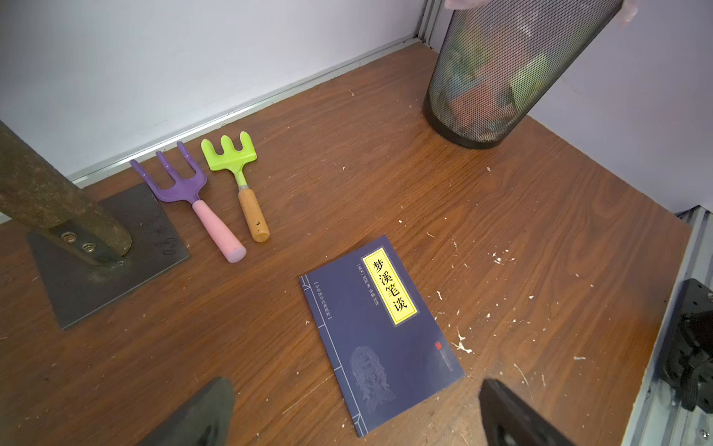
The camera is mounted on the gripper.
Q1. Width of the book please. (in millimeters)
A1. 137

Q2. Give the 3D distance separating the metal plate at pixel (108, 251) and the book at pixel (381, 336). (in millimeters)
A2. 340

